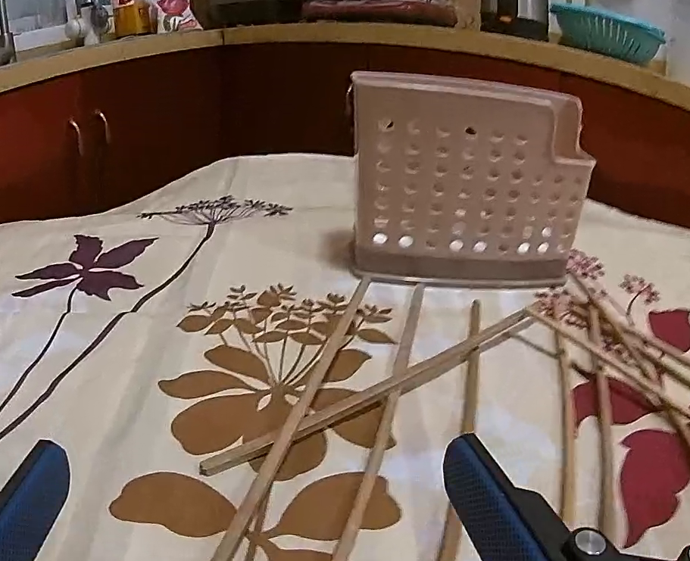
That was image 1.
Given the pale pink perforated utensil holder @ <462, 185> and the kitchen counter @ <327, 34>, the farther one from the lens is the kitchen counter.
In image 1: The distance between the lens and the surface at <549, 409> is ten inches.
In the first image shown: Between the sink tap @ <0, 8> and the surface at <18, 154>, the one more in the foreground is the surface at <18, 154>.
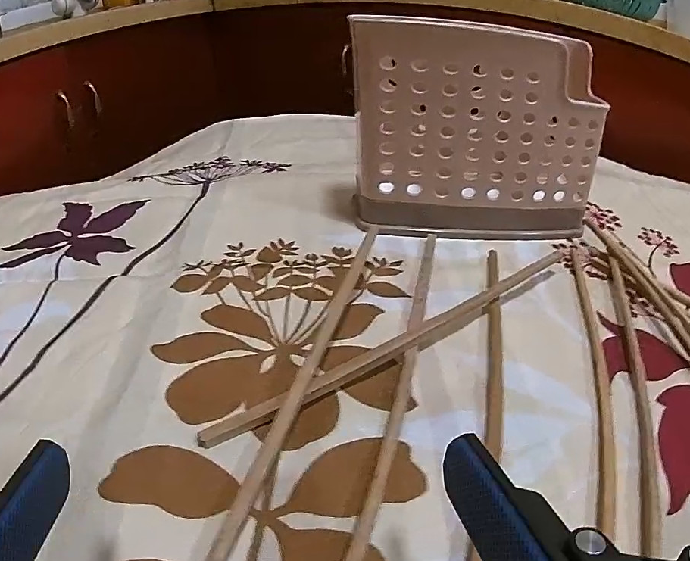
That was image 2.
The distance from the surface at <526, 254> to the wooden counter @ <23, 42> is twenty-nine inches.
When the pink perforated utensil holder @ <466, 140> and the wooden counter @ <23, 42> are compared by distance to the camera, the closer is the pink perforated utensil holder.
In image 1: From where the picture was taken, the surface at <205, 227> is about sixteen inches away.
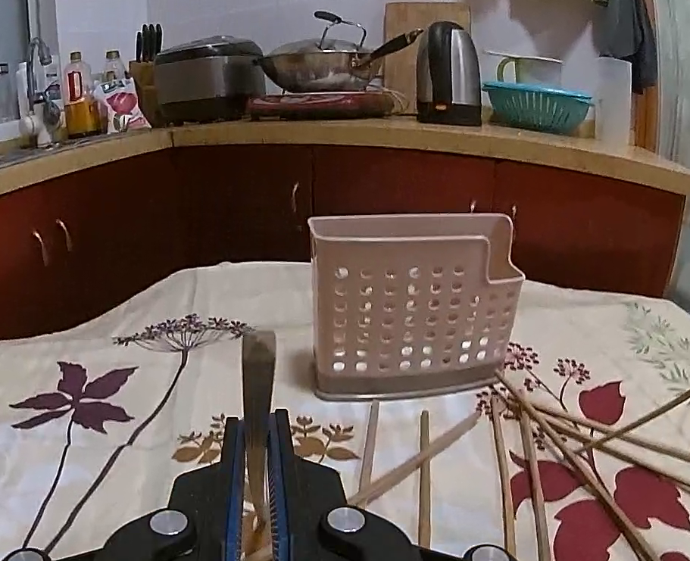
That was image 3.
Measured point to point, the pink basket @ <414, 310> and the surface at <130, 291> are thirty-one inches apart.
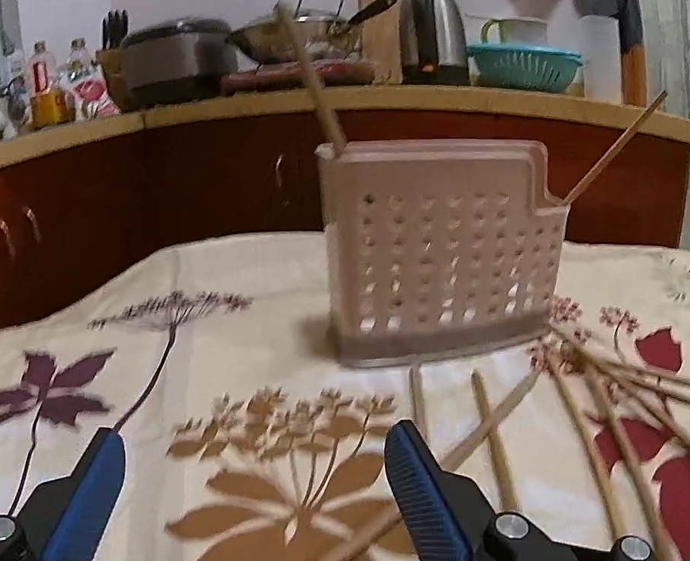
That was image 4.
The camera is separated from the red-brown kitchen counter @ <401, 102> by twenty-nine inches.
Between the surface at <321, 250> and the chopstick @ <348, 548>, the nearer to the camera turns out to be the chopstick @ <348, 548>.
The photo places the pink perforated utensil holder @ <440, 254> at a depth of twelve inches.
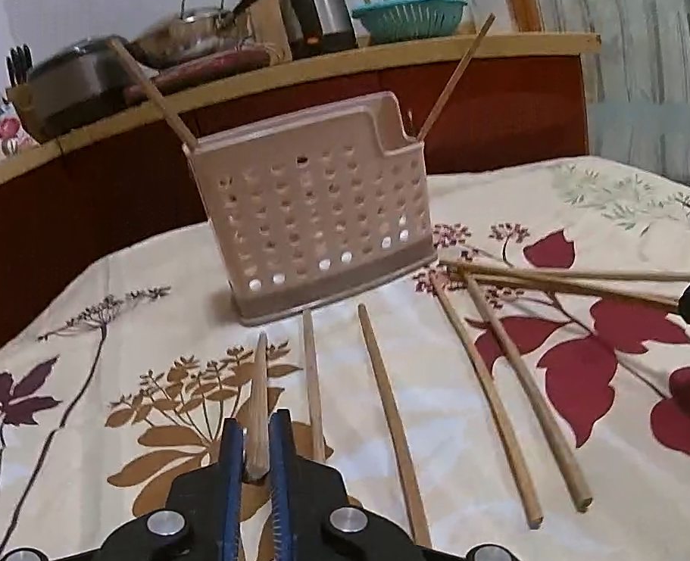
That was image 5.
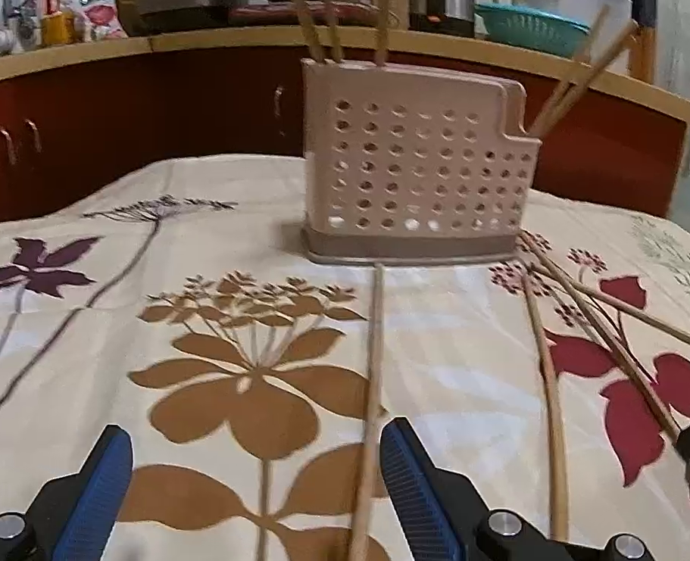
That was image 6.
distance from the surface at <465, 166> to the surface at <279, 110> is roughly twenty-five inches
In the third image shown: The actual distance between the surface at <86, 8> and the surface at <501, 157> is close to fifty-six inches.
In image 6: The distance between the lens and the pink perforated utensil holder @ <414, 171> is thirteen inches.
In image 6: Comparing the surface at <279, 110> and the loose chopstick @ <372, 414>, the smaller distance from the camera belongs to the loose chopstick @ <372, 414>.
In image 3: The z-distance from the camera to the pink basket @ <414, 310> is fourteen inches.
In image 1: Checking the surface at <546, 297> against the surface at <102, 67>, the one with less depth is the surface at <546, 297>.
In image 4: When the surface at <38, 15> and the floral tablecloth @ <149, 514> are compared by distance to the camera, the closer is the floral tablecloth @ <149, 514>.
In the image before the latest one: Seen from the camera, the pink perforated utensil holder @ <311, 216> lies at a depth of fourteen inches.
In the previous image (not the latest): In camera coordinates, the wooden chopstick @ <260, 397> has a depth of eleven inches.
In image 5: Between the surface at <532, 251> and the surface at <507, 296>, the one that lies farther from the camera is the surface at <532, 251>.
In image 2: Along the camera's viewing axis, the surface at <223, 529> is six inches out.
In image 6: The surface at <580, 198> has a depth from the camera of thirty inches.
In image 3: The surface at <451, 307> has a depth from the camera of fifteen inches.
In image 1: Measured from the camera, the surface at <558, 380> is ten inches away.
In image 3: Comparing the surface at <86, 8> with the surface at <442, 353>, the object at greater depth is the surface at <86, 8>.
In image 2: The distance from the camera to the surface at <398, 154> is twelve inches.
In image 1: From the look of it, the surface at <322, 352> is eleven inches from the camera.
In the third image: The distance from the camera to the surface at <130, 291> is thirty-seven inches.
